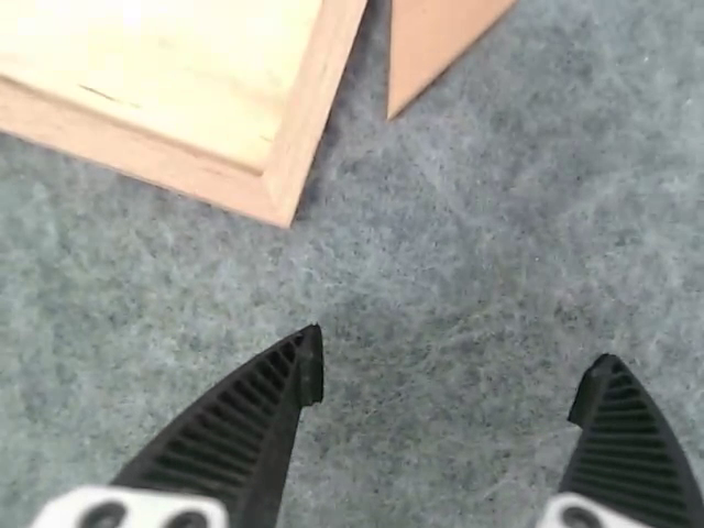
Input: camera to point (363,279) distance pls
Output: Around 0.141 m.
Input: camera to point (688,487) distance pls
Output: Around 0.081 m.
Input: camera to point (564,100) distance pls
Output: Around 0.148 m.
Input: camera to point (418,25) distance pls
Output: Around 0.133 m.
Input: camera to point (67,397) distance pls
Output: Around 0.128 m.
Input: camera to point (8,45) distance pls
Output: Around 0.118 m.
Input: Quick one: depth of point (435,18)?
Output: Looks like 0.133 m.
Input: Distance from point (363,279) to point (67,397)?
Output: My estimate is 0.083 m.
